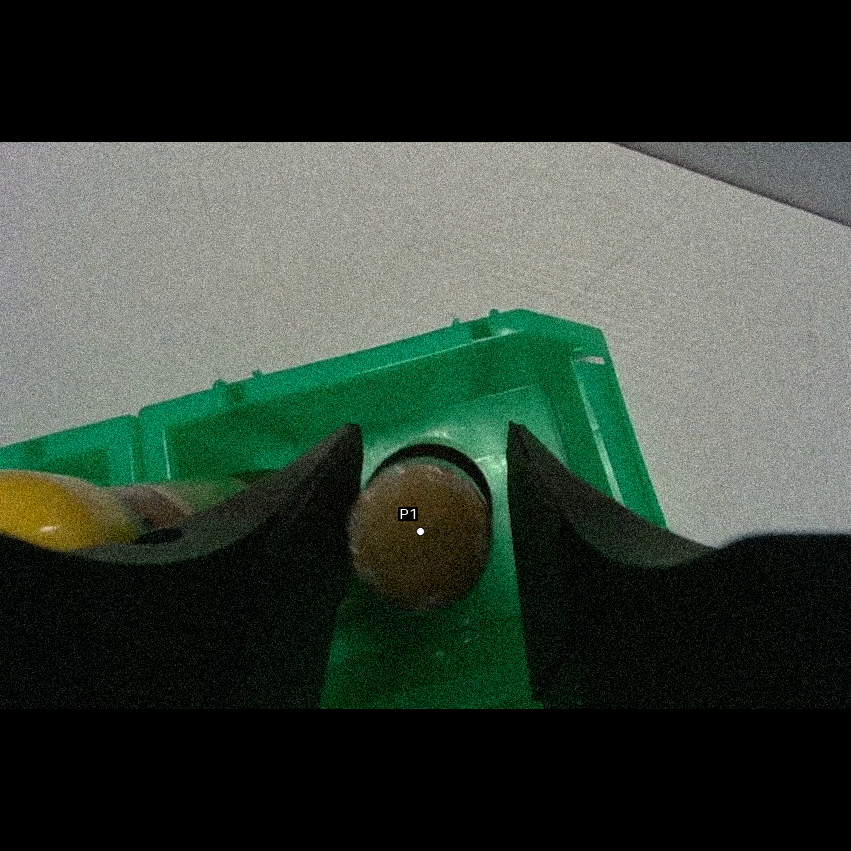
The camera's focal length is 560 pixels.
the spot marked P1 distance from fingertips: 5 centimeters.
